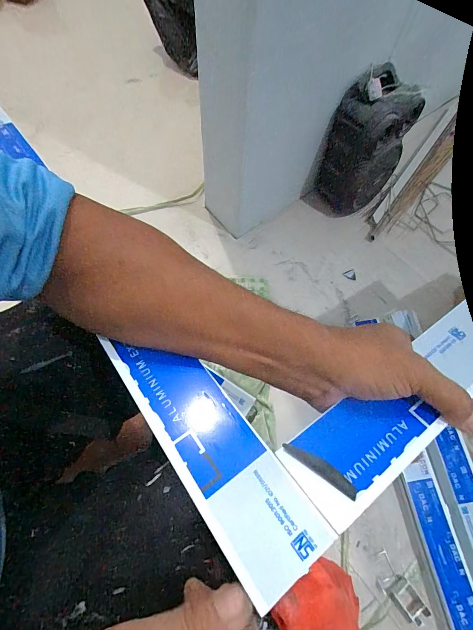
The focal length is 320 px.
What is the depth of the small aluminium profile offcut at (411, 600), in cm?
55.7
